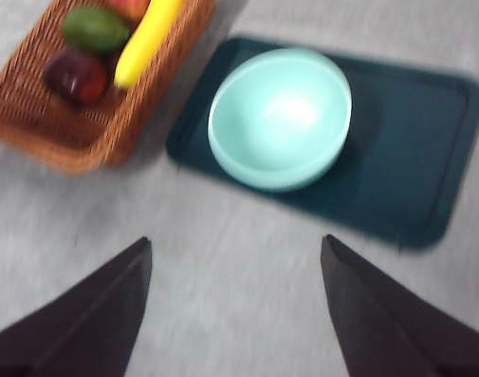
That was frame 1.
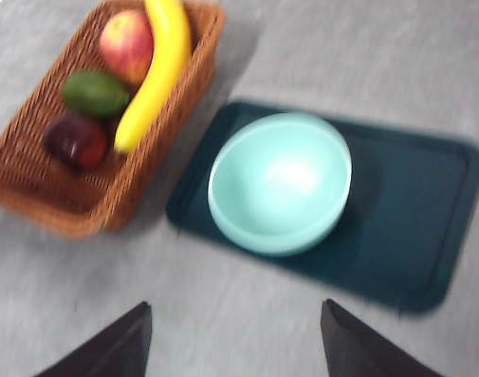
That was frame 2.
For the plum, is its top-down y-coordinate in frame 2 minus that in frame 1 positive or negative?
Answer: positive
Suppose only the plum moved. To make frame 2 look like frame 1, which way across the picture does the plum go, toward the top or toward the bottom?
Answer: toward the top
